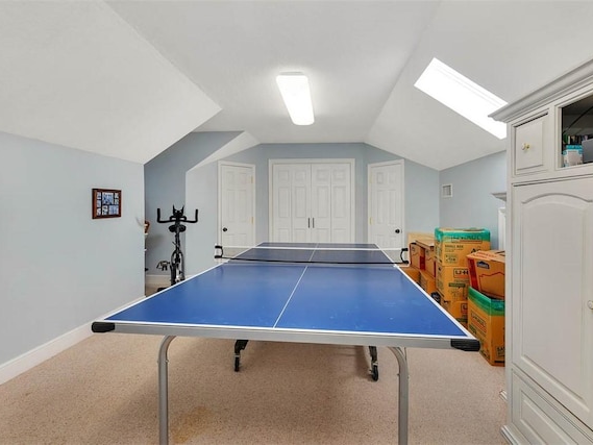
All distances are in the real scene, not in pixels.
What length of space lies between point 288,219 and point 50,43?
4.03m

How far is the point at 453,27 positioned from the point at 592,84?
109 centimetres

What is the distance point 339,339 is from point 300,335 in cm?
16

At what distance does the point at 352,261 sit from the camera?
8.44ft

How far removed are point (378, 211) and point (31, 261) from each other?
4.67 metres

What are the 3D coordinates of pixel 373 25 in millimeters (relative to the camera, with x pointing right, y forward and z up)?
(541, 1961, 1372)

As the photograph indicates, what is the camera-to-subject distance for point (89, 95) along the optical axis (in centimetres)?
236

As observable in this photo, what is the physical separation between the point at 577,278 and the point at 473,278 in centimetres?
167

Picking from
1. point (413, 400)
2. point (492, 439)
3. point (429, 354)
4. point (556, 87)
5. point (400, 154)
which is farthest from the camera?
point (400, 154)

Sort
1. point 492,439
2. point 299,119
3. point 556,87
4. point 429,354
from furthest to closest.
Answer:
point 299,119 → point 429,354 → point 492,439 → point 556,87

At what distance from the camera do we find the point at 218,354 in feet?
8.48

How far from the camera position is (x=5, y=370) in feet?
7.22

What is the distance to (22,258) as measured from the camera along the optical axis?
2.34 metres

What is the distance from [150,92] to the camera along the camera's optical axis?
272cm

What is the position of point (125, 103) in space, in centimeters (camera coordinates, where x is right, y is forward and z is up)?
(-158, 267, 110)

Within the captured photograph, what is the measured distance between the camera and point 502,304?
2.28 meters

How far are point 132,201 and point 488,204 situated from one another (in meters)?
4.34

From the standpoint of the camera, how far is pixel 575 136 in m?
1.39

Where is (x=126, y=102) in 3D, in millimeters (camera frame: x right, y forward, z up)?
(-1564, 2667, 1106)

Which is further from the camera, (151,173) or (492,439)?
(151,173)

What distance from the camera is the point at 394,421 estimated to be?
68.1 inches

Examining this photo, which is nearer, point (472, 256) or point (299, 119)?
point (472, 256)

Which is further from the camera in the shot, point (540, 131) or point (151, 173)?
point (151, 173)
